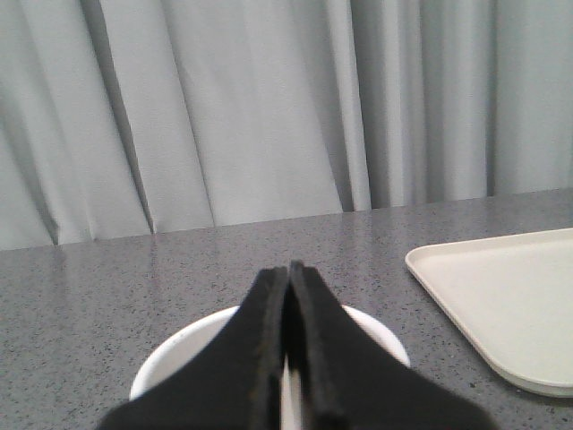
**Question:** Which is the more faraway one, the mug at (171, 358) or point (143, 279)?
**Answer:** point (143, 279)

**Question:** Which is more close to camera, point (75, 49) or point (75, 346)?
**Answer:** point (75, 346)

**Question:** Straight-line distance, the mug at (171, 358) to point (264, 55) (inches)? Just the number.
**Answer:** 18.4

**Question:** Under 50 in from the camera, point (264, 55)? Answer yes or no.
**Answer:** Yes.

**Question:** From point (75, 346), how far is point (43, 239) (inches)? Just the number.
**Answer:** 13.6

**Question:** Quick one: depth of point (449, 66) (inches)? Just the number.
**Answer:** 24.8

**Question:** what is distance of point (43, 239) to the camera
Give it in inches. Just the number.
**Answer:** 25.4

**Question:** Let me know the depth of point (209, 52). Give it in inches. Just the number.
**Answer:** 24.0

